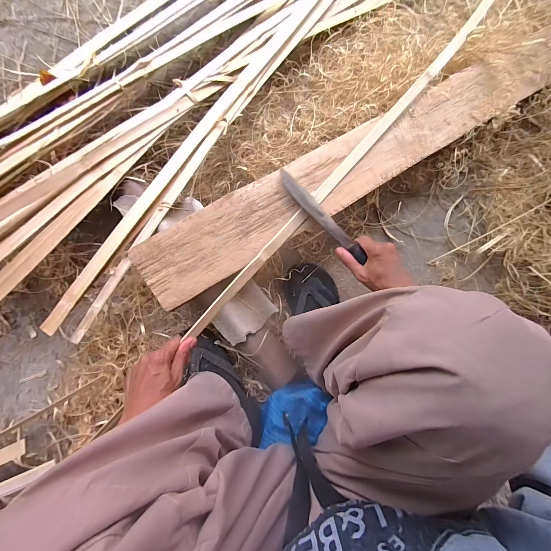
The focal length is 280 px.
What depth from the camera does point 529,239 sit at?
58.4 cm

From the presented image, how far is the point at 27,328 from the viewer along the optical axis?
591 millimetres

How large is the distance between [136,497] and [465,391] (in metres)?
0.222

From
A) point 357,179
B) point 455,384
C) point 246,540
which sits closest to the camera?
point 455,384

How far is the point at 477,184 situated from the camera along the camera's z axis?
0.625m

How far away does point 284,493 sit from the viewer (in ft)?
1.069

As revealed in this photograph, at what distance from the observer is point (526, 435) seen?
145 millimetres

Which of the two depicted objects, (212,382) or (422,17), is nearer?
(212,382)

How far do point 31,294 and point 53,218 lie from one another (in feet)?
0.555

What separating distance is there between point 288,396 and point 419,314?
39.0cm

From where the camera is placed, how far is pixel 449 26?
2.066ft

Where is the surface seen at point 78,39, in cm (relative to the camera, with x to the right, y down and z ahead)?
(-42.0, -51.0, 61.1)

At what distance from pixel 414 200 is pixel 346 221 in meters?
0.179

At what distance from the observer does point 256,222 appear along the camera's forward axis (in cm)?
51.0

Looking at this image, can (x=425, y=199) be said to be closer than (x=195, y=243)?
No

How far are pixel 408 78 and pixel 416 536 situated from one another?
0.743m

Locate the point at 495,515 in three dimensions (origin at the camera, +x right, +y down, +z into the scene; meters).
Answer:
(0.201, 0.216, 0.256)

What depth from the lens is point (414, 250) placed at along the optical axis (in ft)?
2.076

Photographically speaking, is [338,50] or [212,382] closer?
[212,382]

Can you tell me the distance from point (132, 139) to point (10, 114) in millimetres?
258

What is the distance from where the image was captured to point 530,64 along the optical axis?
584mm

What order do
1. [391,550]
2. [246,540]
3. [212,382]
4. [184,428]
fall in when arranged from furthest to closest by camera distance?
1. [212,382]
2. [184,428]
3. [246,540]
4. [391,550]

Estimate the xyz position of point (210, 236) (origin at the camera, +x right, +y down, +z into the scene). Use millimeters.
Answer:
(-111, -71, 499)
